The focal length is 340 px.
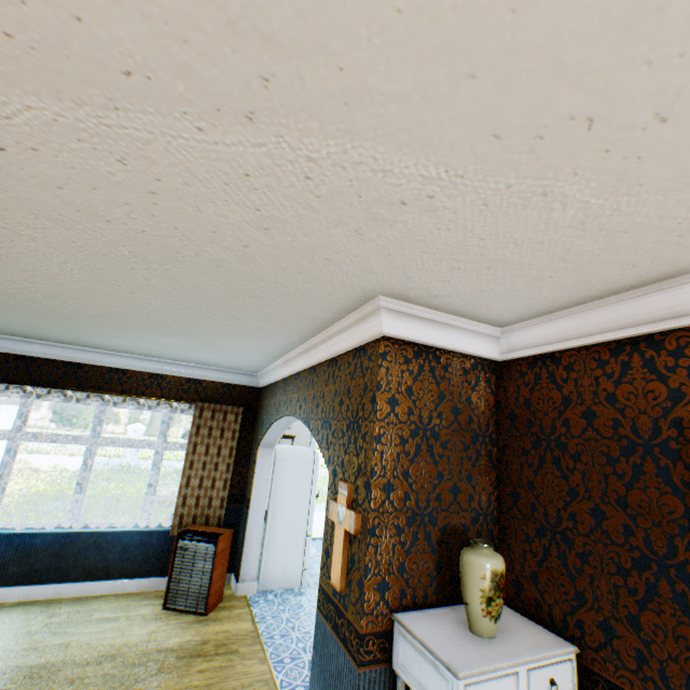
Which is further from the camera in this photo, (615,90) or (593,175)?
(593,175)

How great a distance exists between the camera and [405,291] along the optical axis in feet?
6.91

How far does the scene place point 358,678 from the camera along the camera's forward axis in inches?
73.4

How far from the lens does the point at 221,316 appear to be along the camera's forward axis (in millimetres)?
2934

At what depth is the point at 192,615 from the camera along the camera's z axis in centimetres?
429

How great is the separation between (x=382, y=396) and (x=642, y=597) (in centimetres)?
159

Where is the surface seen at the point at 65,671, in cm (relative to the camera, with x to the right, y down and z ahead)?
(-258, 300, 318)

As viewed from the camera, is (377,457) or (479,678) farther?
(377,457)

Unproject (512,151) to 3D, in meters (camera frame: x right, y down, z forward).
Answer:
(0.51, -0.59, 1.05)

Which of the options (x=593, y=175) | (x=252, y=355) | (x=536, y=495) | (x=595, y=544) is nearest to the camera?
(x=593, y=175)

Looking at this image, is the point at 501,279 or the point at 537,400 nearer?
the point at 501,279

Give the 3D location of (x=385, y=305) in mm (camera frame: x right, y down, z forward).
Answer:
(261, -254, 2227)

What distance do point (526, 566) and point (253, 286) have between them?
98.7 inches

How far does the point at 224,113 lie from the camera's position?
1014 mm

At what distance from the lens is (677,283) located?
166 cm

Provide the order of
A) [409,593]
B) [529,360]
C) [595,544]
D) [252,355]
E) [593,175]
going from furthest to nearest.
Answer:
[252,355] → [529,360] → [409,593] → [595,544] → [593,175]

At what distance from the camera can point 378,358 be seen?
91.0 inches

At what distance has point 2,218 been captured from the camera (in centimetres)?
170

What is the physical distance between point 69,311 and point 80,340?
1.57 meters

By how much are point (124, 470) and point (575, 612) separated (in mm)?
20145

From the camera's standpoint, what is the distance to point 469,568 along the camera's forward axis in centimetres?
189

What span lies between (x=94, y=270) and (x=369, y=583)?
256 cm

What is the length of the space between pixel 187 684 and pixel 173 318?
3346mm
